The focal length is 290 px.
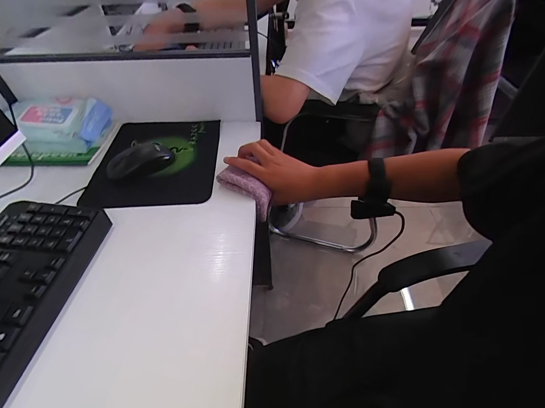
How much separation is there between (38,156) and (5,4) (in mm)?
452

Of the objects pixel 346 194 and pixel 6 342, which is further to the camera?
pixel 346 194

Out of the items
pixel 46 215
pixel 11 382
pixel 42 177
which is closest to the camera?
pixel 11 382

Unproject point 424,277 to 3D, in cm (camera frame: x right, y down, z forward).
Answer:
(25.3, 12.3, 48.0)

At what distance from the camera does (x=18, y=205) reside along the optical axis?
0.42 metres

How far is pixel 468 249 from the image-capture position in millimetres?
481

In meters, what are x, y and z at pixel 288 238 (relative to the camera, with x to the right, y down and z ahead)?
(0.071, 0.154, 1.285)

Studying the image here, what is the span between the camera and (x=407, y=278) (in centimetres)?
49.0

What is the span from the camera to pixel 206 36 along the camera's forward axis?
19.31 inches

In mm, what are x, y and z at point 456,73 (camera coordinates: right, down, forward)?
(427, -304, 672)

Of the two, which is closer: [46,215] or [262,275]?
[46,215]

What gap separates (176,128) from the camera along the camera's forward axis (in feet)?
1.95

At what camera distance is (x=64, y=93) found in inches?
22.78

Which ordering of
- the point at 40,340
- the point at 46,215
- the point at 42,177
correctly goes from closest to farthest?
the point at 40,340 → the point at 46,215 → the point at 42,177

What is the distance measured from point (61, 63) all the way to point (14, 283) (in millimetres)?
405

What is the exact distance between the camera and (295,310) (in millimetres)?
1171

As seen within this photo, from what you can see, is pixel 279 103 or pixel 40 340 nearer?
pixel 40 340

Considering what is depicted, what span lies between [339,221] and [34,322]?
1258 mm

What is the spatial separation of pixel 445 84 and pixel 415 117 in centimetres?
9.6

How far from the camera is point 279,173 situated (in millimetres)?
476

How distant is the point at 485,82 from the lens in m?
0.66

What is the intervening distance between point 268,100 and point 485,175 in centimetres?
40.6

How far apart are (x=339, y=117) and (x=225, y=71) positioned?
422 millimetres
